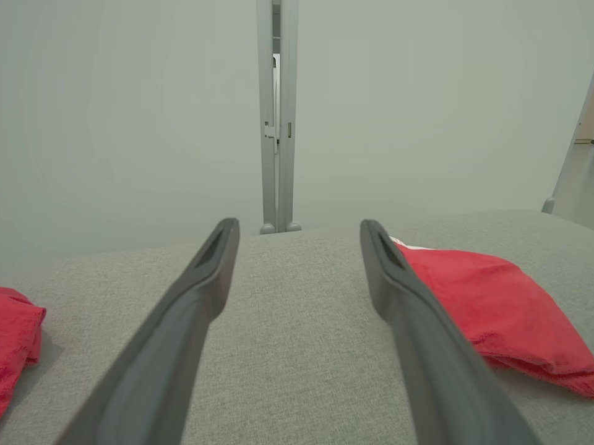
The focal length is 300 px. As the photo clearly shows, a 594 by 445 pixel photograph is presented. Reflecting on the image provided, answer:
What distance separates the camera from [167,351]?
6.1 cm

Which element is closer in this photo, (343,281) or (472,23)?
(343,281)

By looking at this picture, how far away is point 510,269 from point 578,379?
0.11m

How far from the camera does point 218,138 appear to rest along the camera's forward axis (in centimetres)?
67.4

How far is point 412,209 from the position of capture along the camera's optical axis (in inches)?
35.20

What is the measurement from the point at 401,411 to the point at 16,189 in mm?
800

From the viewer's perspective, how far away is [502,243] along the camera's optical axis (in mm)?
463

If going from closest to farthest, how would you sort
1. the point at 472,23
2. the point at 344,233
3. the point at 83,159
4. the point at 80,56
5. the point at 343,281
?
1. the point at 343,281
2. the point at 344,233
3. the point at 80,56
4. the point at 83,159
5. the point at 472,23

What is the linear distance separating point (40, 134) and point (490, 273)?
793 mm

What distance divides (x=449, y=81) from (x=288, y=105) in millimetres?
423

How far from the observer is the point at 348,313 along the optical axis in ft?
1.01

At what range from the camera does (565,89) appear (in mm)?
861

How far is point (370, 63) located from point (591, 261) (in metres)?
0.56

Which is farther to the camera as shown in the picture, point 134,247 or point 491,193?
point 491,193

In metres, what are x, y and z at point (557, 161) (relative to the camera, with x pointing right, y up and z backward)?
(0.846, 0.200, -0.969)

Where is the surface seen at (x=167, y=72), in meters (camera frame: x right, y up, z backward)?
(-0.264, 0.306, -0.592)

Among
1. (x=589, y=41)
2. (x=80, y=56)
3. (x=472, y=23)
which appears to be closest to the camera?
(x=80, y=56)

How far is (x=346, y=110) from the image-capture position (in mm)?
718

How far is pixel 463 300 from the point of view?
0.26m

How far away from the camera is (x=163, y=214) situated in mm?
713

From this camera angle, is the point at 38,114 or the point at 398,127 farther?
the point at 398,127

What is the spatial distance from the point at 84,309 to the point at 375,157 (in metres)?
0.69

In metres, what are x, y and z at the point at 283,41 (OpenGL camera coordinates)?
(-0.030, 0.383, -0.621)
